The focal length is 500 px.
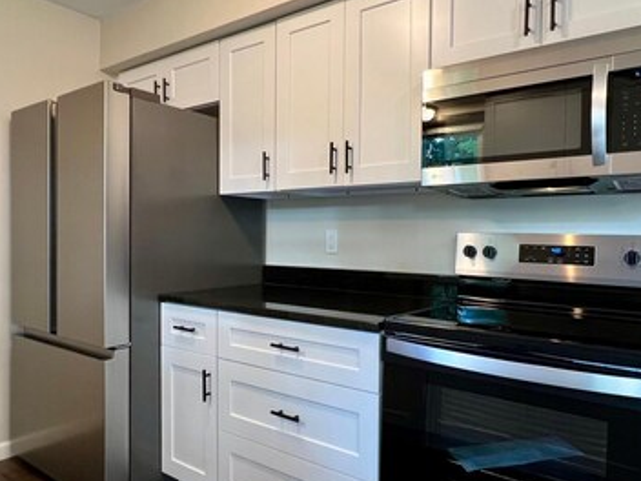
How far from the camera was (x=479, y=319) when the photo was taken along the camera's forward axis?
1481 millimetres

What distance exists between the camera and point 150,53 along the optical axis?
2813 millimetres

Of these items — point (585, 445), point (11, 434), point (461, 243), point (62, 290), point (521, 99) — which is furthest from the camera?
point (11, 434)

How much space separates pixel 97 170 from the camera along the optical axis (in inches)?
83.9

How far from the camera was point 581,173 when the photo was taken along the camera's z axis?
141 centimetres

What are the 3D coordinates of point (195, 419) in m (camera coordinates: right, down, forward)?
(-0.51, 0.75, 2.15)

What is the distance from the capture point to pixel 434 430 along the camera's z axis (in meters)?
1.43

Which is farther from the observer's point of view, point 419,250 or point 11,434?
point 11,434

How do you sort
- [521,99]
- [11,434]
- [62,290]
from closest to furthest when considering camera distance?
[521,99]
[62,290]
[11,434]

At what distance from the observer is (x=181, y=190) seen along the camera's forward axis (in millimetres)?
2359

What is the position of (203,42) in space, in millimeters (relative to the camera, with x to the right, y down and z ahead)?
(-575, -999, 2598)

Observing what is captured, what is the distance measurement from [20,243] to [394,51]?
2.07 metres

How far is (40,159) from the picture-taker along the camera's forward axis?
248cm

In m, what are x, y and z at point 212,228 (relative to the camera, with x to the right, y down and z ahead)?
(-0.51, -0.06, 2.48)

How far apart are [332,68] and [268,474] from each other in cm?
161

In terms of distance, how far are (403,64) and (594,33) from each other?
0.66 meters

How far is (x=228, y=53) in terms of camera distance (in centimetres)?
246

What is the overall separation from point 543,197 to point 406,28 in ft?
2.66

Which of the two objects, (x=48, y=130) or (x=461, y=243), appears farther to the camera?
(x=48, y=130)

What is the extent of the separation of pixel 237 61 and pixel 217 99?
0.21 metres

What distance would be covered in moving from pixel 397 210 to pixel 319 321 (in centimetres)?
75

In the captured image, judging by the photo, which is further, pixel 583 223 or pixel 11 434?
pixel 11 434

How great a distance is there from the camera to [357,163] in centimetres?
197
